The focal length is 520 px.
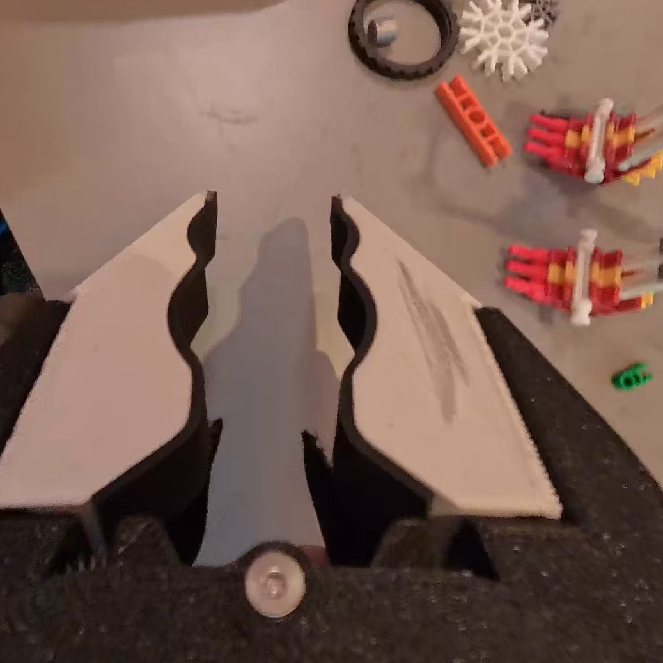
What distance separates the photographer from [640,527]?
6.9 cm

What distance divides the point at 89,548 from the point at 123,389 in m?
0.02

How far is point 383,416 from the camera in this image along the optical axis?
0.254 feet

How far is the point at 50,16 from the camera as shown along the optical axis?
16.5 cm

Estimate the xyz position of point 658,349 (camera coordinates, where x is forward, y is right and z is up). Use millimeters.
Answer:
(209, 119, -3)

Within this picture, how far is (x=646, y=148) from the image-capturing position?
0.18 m

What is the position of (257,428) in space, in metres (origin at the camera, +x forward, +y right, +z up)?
(0.172, -0.026, -0.030)

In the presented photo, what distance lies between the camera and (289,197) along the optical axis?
0.18 meters

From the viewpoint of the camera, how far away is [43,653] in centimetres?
4.9

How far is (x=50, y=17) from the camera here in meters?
0.17

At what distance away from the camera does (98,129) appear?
16.7cm

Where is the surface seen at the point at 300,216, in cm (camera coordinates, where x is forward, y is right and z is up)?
(18.1, -1.3, 4.3)

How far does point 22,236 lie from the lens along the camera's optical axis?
0.16 meters
